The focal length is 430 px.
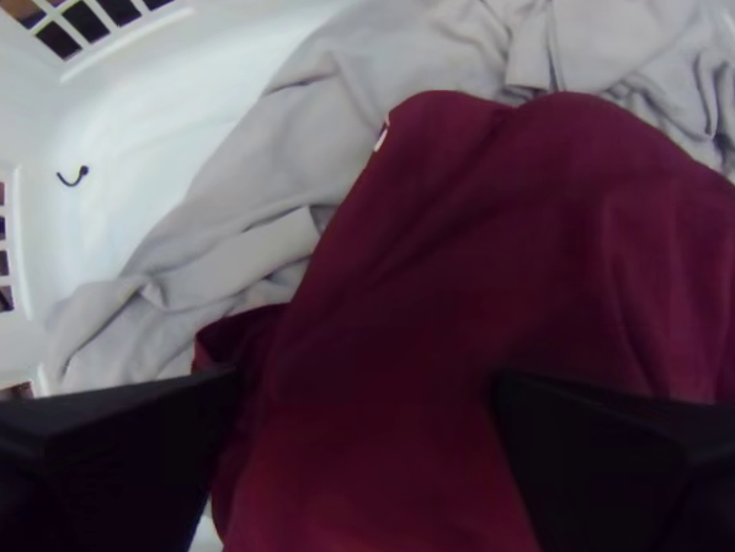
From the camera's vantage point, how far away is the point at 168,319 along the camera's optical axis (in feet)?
0.602

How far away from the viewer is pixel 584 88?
0.166 m

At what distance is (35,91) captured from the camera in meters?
0.172

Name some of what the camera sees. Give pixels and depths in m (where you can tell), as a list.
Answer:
- dark red cloth [542,253]
- grey cloth [297,168]: 0.186 m

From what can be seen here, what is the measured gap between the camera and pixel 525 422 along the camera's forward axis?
8.8 centimetres

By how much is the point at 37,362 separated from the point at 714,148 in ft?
1.301

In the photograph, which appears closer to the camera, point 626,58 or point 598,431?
point 598,431

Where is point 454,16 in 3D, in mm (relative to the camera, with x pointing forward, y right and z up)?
(175, 43, 125)

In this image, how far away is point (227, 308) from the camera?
0.599 ft

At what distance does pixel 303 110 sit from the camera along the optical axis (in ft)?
0.612

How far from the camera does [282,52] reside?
19.7 cm

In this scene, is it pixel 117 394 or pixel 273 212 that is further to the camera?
pixel 273 212

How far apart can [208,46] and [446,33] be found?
0.419 ft

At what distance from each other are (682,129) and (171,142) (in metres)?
0.272

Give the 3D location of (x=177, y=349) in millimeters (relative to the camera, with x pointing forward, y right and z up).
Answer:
(181, -88, -34)

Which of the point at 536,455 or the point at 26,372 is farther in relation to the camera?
the point at 26,372

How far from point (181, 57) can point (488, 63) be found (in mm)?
165

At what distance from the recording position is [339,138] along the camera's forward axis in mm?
184
